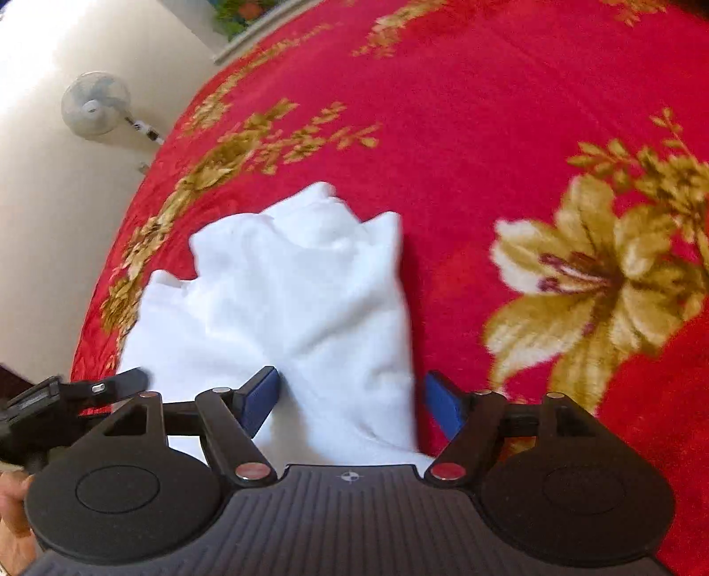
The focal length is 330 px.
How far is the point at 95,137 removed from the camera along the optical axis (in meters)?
1.38

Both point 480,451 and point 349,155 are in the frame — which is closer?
point 480,451

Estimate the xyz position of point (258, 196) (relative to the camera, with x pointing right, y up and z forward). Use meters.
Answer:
(-0.101, 0.109, 0.339)

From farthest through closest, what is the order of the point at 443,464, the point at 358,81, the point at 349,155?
the point at 358,81 → the point at 349,155 → the point at 443,464

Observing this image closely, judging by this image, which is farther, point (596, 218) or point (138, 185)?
point (138, 185)

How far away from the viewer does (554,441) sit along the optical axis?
0.06 metres

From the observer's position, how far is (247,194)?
1.164 feet

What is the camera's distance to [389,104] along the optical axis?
0.970ft

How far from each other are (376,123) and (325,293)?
0.21 m

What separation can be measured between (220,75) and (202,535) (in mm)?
1449

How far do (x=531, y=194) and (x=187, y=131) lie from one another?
95.9 cm

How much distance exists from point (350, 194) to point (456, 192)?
89 millimetres

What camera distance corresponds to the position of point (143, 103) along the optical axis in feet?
4.92

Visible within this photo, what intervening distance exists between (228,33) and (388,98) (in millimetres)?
2078

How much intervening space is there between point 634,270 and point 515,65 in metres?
0.24

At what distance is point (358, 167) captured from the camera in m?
0.27

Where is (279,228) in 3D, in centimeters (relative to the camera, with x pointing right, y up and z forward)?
(-4.5, 4.3, 20.3)

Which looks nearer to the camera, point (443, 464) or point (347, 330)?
point (443, 464)

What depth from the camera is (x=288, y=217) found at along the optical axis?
206mm

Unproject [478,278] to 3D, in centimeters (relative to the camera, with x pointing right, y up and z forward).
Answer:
(6.8, 1.0, 17.0)

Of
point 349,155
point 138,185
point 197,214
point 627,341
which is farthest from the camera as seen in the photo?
point 138,185

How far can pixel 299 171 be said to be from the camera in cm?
31.7

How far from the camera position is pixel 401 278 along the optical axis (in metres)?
0.20
